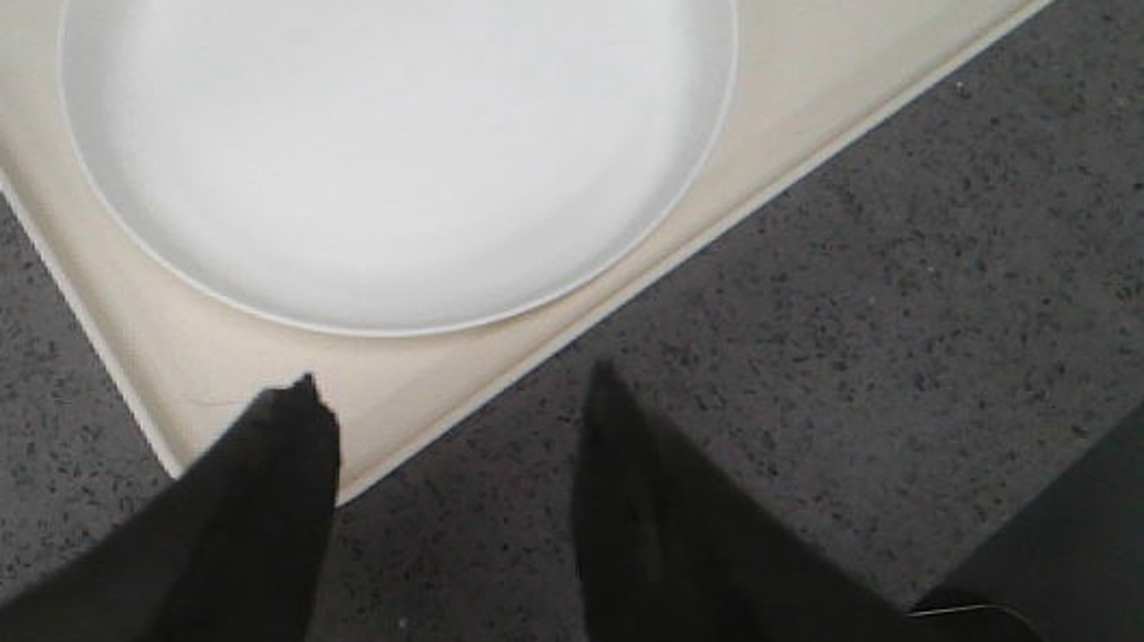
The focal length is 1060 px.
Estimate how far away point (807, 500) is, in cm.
25.7
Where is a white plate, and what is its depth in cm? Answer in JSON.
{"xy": [401, 27], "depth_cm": 31.2}
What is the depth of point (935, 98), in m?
0.301
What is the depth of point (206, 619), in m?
0.083
